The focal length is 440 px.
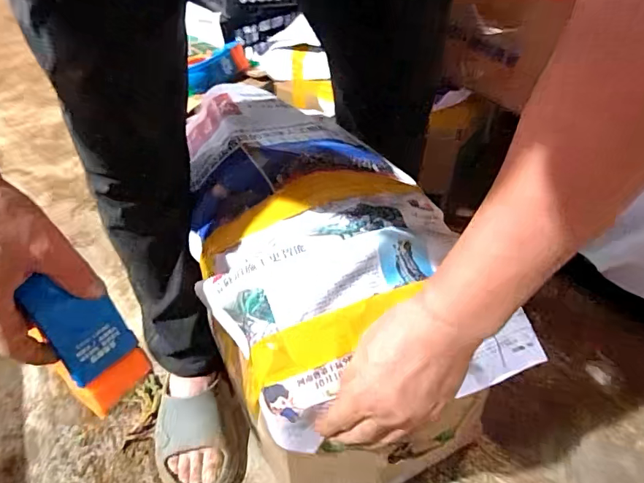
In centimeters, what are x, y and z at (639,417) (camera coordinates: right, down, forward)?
(48.0, 26.6, 66.9)

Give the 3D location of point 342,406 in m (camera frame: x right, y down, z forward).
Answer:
(0.016, 0.131, 0.352)

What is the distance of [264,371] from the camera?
0.40 metres

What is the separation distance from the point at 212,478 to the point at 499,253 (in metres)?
0.51

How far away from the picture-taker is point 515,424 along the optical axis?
65.7 cm

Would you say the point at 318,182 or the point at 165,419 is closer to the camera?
the point at 318,182

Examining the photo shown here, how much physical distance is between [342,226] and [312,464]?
24.2cm

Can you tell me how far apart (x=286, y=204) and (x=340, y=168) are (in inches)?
3.61

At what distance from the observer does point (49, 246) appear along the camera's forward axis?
0.33m

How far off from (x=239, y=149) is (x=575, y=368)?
0.64 meters

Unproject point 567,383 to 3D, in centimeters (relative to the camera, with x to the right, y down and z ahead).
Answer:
(39.4, 22.8, 71.2)

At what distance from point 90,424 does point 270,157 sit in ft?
1.64

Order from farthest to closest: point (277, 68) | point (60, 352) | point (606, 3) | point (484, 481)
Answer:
point (277, 68) → point (484, 481) → point (60, 352) → point (606, 3)

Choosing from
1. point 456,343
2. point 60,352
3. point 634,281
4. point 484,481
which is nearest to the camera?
point 456,343

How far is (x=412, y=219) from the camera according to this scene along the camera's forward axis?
51.0cm

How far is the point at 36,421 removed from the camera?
679mm

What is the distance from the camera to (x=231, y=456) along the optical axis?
614 mm

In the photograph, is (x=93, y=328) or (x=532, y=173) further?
(x=93, y=328)

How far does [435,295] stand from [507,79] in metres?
0.52

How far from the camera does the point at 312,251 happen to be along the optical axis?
1.427ft

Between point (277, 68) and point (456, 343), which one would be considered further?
point (277, 68)

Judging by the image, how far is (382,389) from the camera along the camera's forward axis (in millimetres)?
335

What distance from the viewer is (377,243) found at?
444 millimetres
